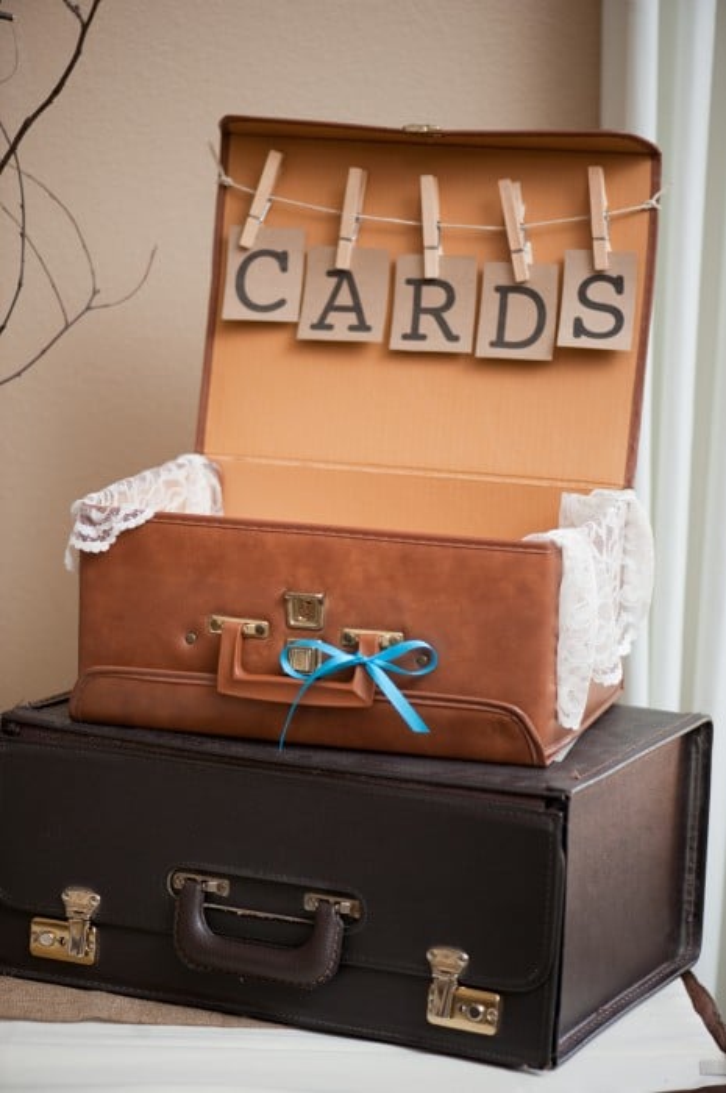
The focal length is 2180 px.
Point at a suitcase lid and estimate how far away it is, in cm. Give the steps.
Position in the image: (428, 398)
Opposite edges: (200, 448), (656, 211)
Size in pixels = √((656 − 200)² + (448 − 211)²) = 514 px
Actual size ≈ 38.7 cm
Depth = focal length × actual size ÷ size in pixels = 2180 × 38.7 ÷ 514 = 164.1 cm
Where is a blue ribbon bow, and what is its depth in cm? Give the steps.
Position in the image: (370, 665)
Opposite edges: (283, 669), (431, 670)
Size in pixels = √((431 − 283)² + (670 − 669)²) = 148 px
Actual size ≈ 9.5 cm
Depth = focal length × actual size ÷ size in pixels = 2180 × 9.5 ÷ 148 = 139.9 cm
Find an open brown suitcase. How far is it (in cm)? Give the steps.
Position in the image: (394, 452)
Opposite edges: (267, 737), (534, 133)
Size in pixels = √((534 − 267)² + (737 − 133)²) = 660 px
Actual size ≈ 48.3 cm
Depth = focal length × actual size ÷ size in pixels = 2180 × 48.3 ÷ 660 = 159.5 cm
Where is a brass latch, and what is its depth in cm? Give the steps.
Position in the image: (459, 998)
Opposite edges: (428, 951), (486, 1036)
Size in pixels = √((486 − 428)² + (1036 − 951)²) = 103 px
Actual size ≈ 6.4 cm
Depth = focal length × actual size ÷ size in pixels = 2180 × 6.4 ÷ 103 = 135.5 cm
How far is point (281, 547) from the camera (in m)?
1.427
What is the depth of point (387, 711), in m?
1.414
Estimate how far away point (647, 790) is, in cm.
147.3
